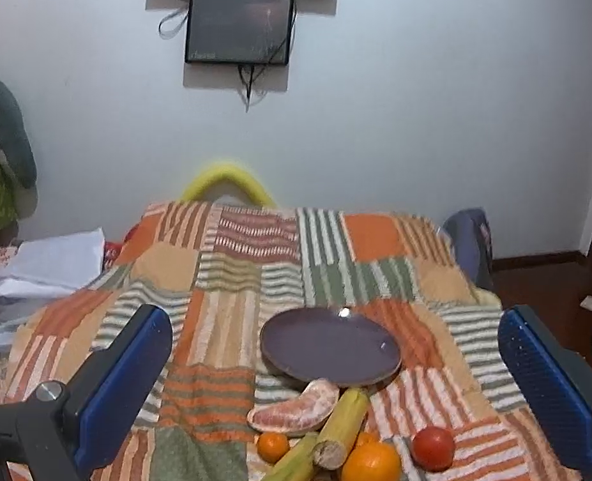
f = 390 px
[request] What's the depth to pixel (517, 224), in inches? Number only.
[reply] 74.1
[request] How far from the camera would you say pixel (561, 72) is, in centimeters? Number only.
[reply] 154.4
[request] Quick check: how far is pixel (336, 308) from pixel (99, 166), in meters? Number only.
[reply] 1.308
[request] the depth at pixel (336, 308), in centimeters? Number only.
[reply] 62.1
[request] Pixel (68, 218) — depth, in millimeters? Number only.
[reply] 1554
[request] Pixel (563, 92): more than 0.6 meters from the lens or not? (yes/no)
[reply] yes
